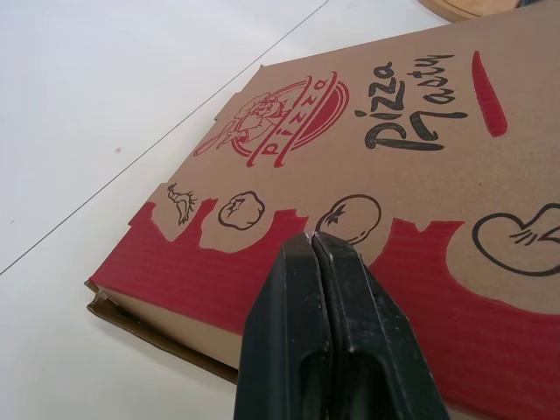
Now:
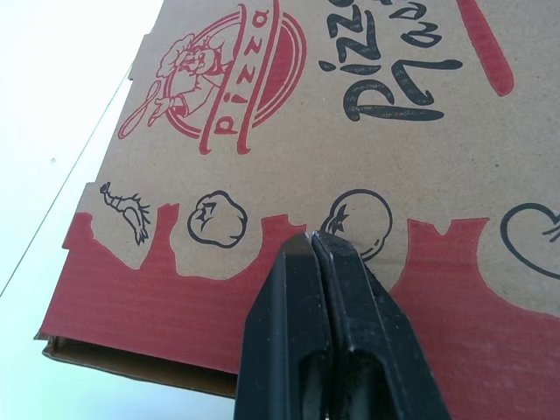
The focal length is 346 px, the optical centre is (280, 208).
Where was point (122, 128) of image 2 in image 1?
[197, 149]
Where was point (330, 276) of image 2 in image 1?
on the gripper
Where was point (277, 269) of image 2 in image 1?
on the gripper
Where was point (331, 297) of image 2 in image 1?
on the gripper
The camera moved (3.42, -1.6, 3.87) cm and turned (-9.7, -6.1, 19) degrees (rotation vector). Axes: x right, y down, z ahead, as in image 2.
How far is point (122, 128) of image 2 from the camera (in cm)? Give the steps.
Same point in image 1: (197, 149)
Lens distortion: small
With the camera's turn undone = (197, 149) rotated by (9.7, 6.1, -19) degrees = (208, 115)
Disparity in x = 208 − 122 = 86 px
Pixels from centre = 208 − 280 = -72 px
Depth = (focal length × move right − pixels from centre × move ahead) ÷ disparity = (346 × 3.42 − (-72) × 3.87) ÷ 86 = (1183.32 − (-278.64)) ÷ 86 = 1461.96 ÷ 86 = 17.0 cm
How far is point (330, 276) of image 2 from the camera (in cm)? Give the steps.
Same point in image 1: it moves with the camera, so can't triangulate
Depth ≈ 7.0 cm
